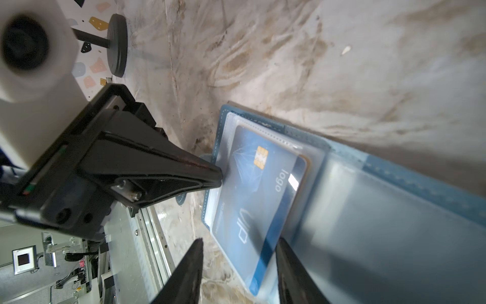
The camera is 0.090 m above the table.
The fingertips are 0.024 m off the table.
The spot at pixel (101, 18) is 0.018 m above the table.
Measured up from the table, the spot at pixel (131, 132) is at 0.060 m.
